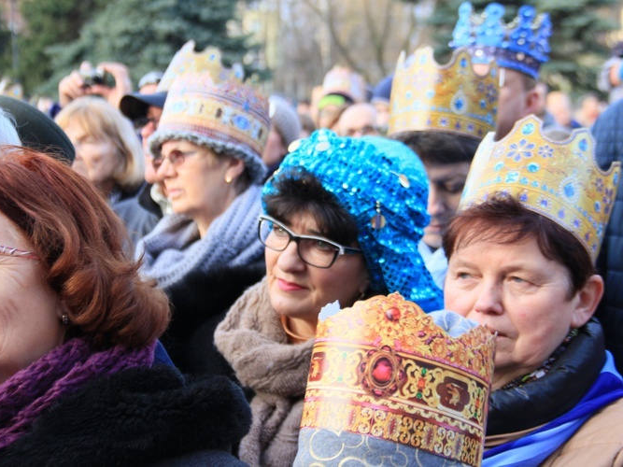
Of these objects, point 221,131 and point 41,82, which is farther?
point 41,82

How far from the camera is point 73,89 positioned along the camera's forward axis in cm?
626

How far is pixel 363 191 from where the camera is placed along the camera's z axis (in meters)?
2.91

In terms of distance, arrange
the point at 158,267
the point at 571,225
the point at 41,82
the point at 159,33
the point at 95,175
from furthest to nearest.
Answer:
1. the point at 41,82
2. the point at 159,33
3. the point at 95,175
4. the point at 158,267
5. the point at 571,225

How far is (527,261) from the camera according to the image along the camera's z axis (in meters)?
2.44

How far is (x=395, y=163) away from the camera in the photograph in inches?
118

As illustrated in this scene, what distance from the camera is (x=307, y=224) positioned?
2.98 metres

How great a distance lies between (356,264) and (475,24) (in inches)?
105

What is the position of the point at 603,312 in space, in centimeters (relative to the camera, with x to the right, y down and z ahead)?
(115, 31, 325)

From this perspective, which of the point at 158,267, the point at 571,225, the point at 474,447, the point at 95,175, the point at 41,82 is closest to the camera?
the point at 474,447

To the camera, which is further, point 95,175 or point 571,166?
point 95,175

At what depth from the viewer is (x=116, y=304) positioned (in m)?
2.09

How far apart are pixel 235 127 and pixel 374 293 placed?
1564mm

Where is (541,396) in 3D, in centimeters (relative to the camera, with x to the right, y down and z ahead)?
(63, 45, 228)

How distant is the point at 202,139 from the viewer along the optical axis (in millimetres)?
4218

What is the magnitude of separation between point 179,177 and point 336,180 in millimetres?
1497

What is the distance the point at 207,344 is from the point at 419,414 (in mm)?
1985

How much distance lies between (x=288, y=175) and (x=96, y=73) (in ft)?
12.9

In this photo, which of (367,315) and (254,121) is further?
(254,121)

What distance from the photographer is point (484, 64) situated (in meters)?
4.57

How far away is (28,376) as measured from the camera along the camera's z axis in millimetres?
1933

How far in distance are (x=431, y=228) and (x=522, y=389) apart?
178 cm

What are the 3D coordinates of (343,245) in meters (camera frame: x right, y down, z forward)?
(0.11, 0.04, 2.97)
